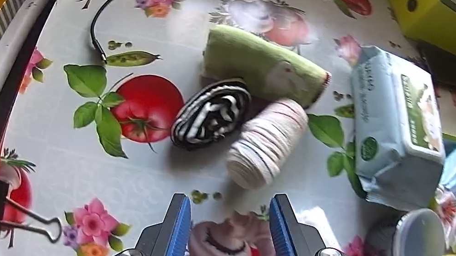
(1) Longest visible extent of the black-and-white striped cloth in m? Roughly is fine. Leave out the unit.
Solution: 0.08
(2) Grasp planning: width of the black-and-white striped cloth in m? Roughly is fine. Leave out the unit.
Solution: 0.04
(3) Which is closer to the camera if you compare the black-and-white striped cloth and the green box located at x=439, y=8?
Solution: black-and-white striped cloth
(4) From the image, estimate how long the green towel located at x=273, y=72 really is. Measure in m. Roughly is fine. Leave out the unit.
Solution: 0.11
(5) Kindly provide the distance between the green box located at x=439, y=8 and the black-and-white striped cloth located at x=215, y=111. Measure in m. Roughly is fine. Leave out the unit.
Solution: 0.37
